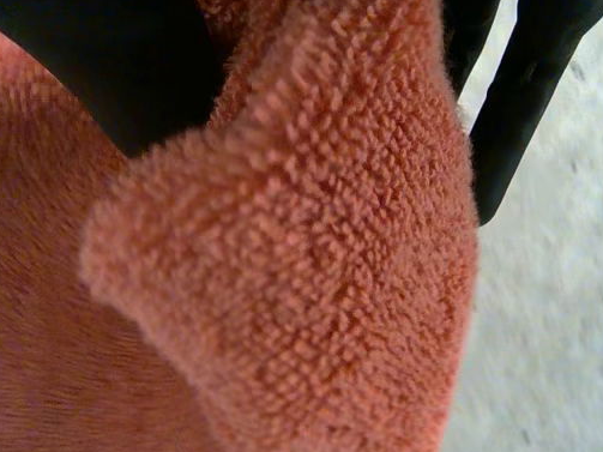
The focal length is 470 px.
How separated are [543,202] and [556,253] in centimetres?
6.0

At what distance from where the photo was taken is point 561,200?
0.520m

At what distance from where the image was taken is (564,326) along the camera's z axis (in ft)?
1.567

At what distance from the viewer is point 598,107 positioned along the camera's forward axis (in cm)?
56.2

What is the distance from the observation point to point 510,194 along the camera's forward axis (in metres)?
0.520

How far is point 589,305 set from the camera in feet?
1.593

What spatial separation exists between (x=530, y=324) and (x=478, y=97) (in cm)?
26.9

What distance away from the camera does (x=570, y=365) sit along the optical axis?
0.466m

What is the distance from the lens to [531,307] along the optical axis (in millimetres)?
482

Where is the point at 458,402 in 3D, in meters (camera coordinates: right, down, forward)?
(0.151, 0.170, 0.450)

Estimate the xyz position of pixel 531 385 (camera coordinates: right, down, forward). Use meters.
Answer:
(0.228, 0.158, 0.458)

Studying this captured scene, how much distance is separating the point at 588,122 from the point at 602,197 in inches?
3.84

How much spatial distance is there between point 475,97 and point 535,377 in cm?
32.0

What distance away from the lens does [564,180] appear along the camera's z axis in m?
0.528

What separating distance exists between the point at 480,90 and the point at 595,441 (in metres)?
0.396

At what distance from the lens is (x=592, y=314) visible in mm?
483

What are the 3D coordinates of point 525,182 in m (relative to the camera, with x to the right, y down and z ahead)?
(0.256, -0.049, 0.524)
